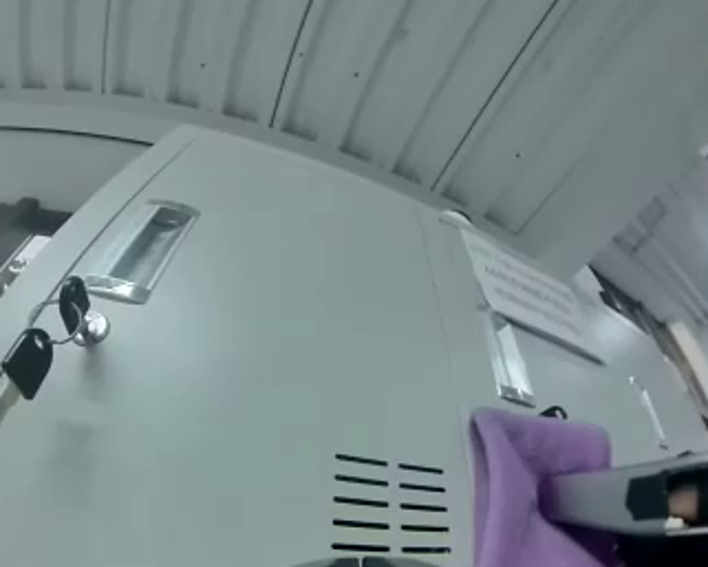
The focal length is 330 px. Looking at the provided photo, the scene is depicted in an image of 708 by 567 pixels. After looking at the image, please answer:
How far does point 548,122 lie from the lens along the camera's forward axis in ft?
4.231

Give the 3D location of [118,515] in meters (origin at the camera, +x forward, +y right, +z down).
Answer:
(0.094, -0.097, 0.085)

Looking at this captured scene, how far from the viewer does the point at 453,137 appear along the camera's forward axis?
1.385 m

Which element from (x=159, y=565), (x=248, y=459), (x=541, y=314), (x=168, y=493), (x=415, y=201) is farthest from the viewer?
(x=415, y=201)

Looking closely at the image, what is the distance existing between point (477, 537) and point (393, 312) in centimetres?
16.4

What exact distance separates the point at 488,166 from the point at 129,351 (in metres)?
1.565

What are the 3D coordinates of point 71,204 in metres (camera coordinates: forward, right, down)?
(1.210, -1.158, -0.409)

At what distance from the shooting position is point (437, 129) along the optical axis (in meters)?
1.367

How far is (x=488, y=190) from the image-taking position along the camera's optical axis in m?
1.516

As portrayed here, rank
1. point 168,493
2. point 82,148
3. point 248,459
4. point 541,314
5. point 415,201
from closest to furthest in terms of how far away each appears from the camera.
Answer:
point 168,493
point 248,459
point 541,314
point 415,201
point 82,148

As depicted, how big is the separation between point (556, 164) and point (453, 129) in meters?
0.487

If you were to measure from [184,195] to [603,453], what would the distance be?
0.345 metres

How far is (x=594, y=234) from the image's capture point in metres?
1.297

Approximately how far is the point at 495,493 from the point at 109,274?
0.848 ft

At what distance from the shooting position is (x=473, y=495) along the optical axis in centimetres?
15.9

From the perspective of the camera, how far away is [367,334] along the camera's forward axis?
222mm

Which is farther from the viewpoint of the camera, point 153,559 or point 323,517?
point 323,517

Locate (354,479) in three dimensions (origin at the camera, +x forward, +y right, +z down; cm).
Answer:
(14.3, 0.0, 9.5)

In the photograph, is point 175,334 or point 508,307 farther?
point 508,307

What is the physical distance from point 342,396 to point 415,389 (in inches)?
2.06

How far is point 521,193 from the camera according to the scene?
59.06 inches

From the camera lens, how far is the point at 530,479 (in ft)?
0.496
